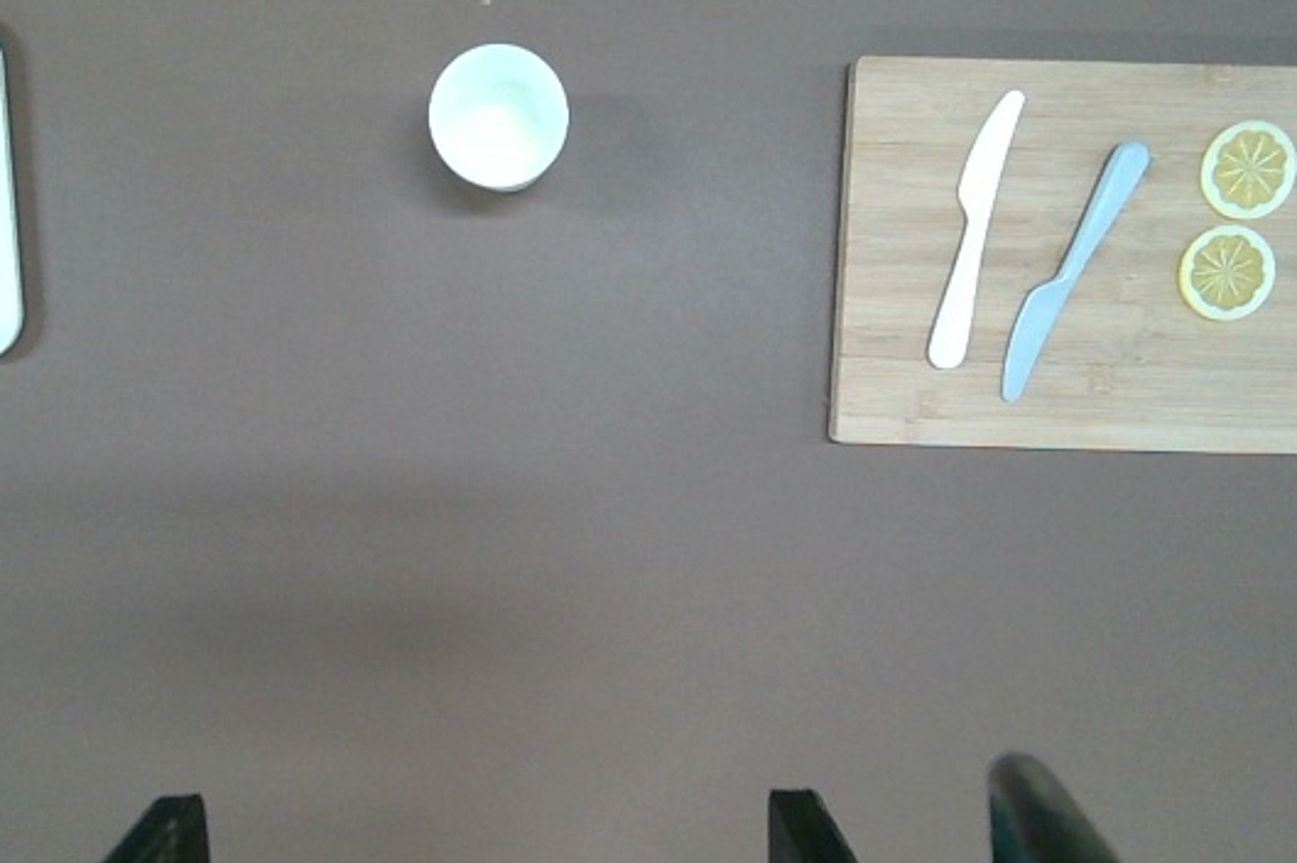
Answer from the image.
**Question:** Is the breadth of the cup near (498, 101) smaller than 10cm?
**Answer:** Yep

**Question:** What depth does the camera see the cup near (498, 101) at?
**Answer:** The cup near (498, 101) sits about 52.9cm away.

